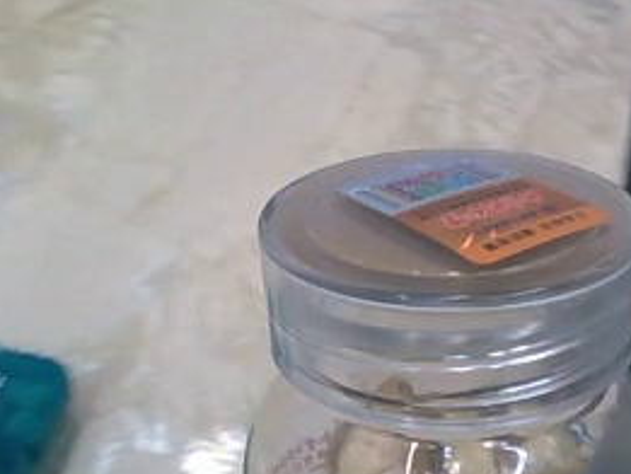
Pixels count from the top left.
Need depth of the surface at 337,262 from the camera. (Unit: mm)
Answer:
89
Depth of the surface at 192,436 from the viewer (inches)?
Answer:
12.2
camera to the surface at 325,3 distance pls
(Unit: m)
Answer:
0.449
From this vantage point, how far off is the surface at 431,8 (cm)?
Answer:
45.7
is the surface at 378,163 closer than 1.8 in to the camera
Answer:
no
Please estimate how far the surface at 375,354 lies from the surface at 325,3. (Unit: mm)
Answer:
379
